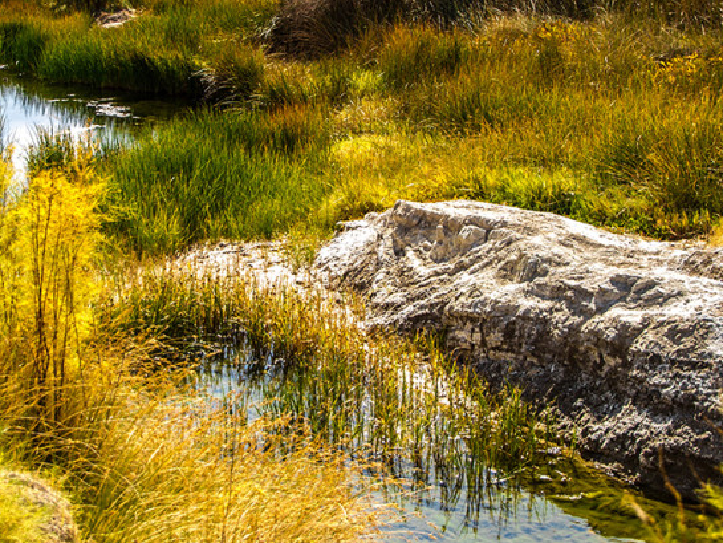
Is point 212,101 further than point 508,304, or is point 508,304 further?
point 212,101

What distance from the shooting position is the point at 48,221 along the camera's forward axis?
10.4ft

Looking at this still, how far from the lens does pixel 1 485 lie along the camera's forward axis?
2.56m

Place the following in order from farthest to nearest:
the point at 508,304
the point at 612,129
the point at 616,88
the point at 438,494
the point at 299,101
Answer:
the point at 299,101 → the point at 616,88 → the point at 612,129 → the point at 508,304 → the point at 438,494

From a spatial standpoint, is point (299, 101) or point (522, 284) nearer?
point (522, 284)

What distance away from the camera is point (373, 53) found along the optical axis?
34.2 ft

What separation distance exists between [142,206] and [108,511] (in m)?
4.07

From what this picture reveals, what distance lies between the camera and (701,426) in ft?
12.6

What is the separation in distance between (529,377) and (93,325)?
218cm

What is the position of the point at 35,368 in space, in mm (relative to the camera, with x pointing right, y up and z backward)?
(-1262, -374, -3302)

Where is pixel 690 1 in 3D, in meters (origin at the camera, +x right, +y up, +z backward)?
(3.32, 2.73, -8.89)

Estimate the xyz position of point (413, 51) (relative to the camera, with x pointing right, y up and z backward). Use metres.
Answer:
(0.57, 2.47, -9.64)

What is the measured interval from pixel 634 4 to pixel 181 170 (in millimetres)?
5430

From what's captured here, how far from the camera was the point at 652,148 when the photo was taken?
236 inches

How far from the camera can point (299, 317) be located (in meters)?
4.99

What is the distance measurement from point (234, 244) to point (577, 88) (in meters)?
3.44

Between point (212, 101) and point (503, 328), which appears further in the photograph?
point (212, 101)

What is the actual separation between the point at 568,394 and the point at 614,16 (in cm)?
617

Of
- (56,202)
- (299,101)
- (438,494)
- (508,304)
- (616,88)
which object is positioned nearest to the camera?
(56,202)

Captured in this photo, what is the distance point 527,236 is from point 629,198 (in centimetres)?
119

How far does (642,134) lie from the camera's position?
614 cm

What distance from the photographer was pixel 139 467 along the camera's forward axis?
312cm

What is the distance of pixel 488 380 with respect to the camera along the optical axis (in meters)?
4.61
